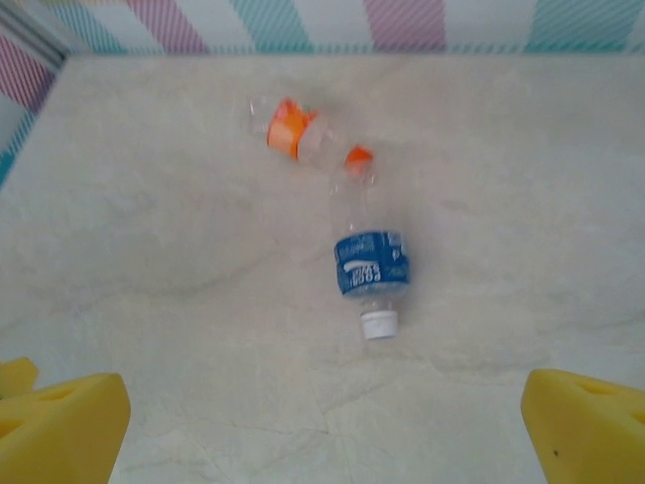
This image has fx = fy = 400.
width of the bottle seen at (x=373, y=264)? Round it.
It's about 6 centimeters across.

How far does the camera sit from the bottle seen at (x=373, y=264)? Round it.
It's roughly 33 centimeters from the lens.

